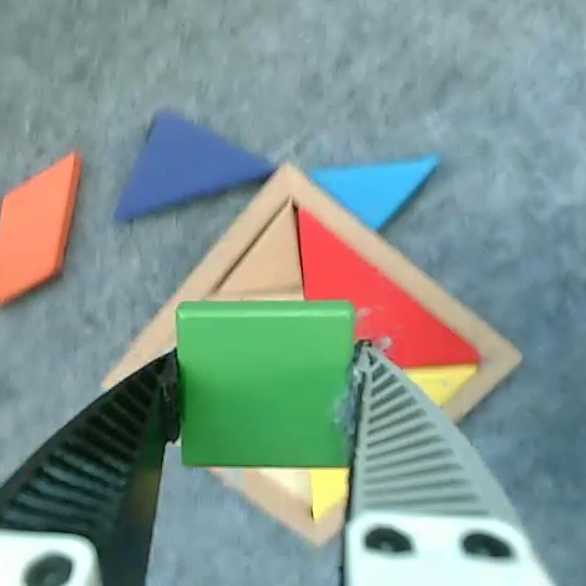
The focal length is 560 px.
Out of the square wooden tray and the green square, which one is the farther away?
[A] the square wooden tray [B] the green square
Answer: A
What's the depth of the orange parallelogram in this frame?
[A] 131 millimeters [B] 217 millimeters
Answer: B
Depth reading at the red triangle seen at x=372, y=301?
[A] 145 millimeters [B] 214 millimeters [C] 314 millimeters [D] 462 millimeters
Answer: B
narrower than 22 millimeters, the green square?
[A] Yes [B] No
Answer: B
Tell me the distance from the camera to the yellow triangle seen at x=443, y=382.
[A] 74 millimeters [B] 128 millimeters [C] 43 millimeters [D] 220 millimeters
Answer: D
